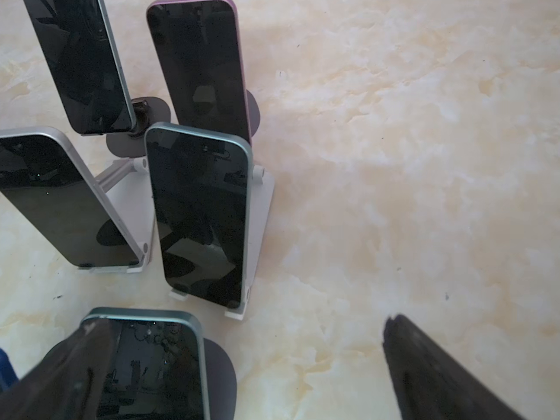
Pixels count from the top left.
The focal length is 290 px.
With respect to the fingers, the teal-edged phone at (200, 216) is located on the left.
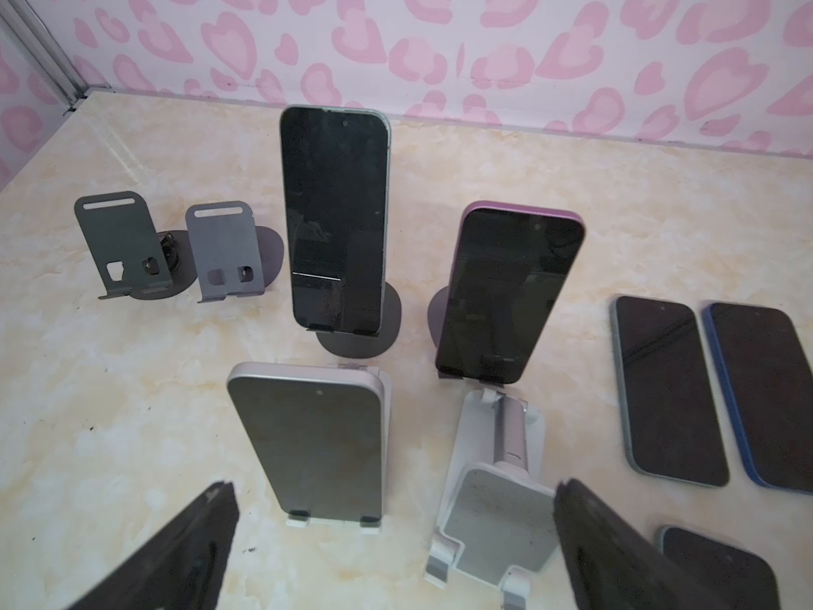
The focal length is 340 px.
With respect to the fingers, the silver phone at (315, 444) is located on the left.
